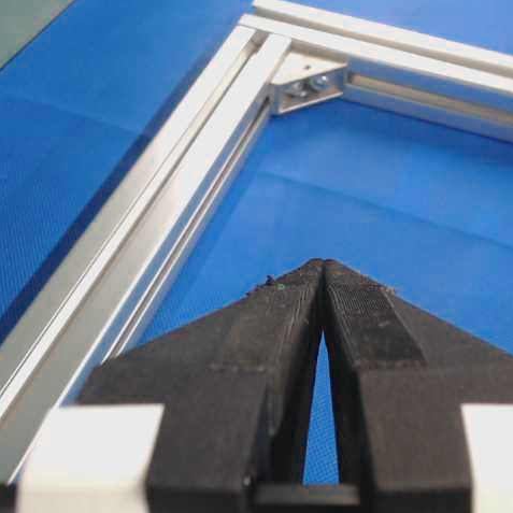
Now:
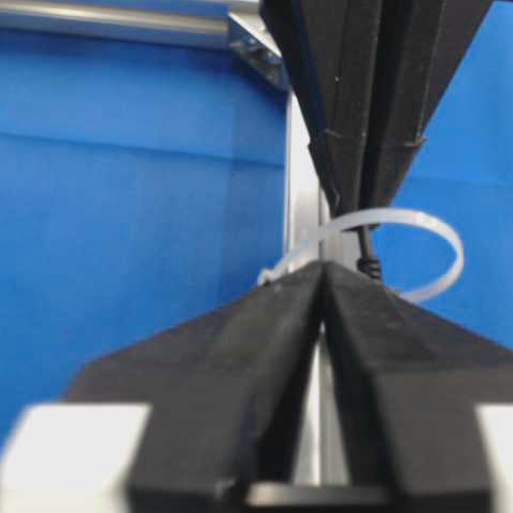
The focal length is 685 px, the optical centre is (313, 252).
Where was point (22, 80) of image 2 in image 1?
[497, 188]
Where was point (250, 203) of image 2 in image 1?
out of view
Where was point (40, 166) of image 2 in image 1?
out of view
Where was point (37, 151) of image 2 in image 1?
out of view
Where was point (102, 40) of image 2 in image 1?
out of view
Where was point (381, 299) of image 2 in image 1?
on the gripper
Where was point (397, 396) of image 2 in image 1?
on the gripper
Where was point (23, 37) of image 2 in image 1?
[493, 144]
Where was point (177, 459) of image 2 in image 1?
on the gripper
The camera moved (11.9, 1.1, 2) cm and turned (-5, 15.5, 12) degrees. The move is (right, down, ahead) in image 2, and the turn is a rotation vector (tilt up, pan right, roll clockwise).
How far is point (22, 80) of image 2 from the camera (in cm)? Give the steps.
Match in image 1: (497, 188)
Lens distortion: small
With the camera's turn undone = (497, 188) rotated by (5, -15.5, -12) degrees = (287, 113)
Parallax in x = 287 - 22 = 265 px
Pixels from centre = 287 - 313 = -26 px
Depth = (focal length × move right - pixels from centre × move ahead) / parallax = (685 × 11.9 - (-26) × 2) / 265 = (8151.5 - (-52)) / 265 = 8203.5 / 265 = 31.0 cm
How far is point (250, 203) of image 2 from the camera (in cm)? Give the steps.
Match in image 1: out of view, so can't triangulate
Depth by eye ≈ 28.3 cm
